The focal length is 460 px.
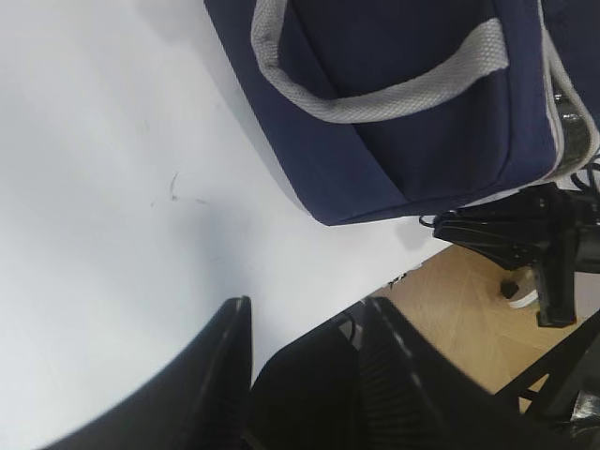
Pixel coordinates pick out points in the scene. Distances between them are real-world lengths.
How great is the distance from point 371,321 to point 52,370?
295 millimetres

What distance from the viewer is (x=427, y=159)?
25.1cm

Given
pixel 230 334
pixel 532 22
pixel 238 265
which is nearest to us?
pixel 230 334

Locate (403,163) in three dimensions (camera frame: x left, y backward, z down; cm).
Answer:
(-5.9, -26.6, -2.6)

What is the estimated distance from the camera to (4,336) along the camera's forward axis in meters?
0.308

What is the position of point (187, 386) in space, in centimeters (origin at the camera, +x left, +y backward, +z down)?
(1.9, -7.7, 3.0)

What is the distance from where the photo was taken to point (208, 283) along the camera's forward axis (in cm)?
35.8

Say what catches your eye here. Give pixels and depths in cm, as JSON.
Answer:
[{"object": "bag", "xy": [412, 121], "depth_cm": 24.6}]

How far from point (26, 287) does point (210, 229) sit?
129 mm

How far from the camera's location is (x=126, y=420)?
0.067m

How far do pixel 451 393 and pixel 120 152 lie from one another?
0.314 m

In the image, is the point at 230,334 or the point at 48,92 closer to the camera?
the point at 230,334

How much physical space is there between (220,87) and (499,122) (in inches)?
8.93

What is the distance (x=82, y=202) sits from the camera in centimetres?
32.8

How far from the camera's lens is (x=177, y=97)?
0.354m

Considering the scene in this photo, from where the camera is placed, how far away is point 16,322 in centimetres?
31.1

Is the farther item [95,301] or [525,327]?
[525,327]

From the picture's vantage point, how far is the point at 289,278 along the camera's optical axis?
383mm
